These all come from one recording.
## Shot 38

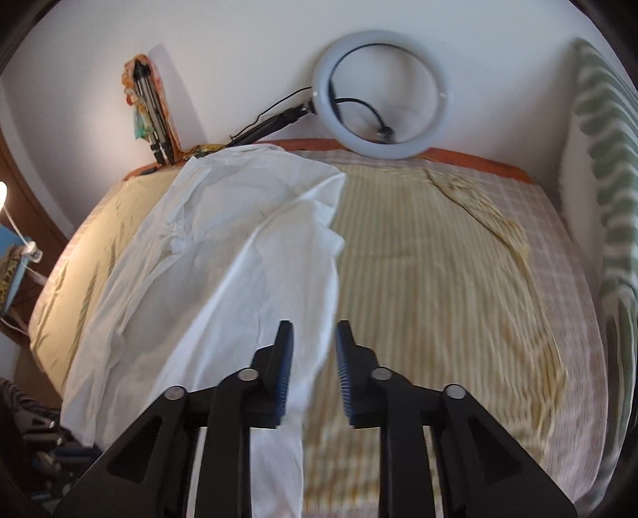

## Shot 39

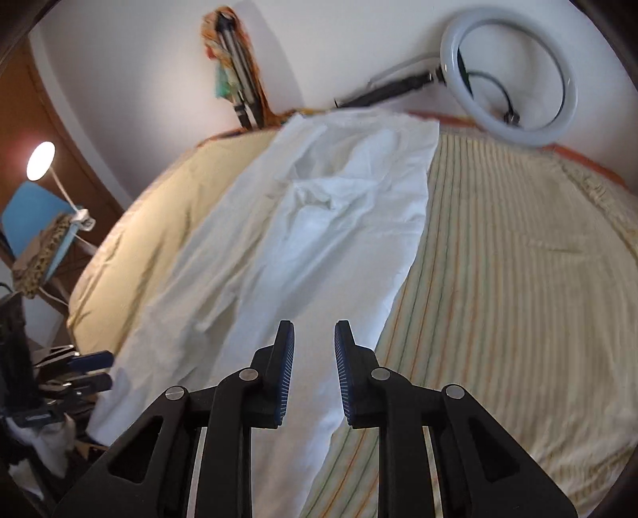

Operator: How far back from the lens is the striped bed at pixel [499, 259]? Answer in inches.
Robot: Approx. 6.3 inches
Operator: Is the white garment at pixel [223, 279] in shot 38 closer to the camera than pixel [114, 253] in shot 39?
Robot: Yes
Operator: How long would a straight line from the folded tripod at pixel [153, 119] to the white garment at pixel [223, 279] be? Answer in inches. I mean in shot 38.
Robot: Approx. 18.9 inches
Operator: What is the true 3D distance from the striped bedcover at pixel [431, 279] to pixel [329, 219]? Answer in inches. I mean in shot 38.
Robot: Approx. 5.7 inches
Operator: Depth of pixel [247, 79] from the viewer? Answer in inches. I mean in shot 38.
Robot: Approx. 15.0 inches
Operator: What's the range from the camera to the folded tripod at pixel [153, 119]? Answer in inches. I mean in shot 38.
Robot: Approx. 16.3 inches
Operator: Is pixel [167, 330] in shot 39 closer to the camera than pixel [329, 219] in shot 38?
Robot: Yes
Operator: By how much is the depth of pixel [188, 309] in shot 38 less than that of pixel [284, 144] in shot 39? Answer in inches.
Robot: 2.6 inches
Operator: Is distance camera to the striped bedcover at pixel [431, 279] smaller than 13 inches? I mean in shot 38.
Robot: Yes
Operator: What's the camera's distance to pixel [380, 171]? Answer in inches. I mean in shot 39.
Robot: Approx. 9.9 inches
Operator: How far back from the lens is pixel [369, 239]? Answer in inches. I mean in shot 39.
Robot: Approx. 8.3 inches
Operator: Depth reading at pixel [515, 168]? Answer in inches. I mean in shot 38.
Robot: Approx. 14.7 inches
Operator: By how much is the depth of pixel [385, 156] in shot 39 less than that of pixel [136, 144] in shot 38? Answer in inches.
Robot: 10.2 inches
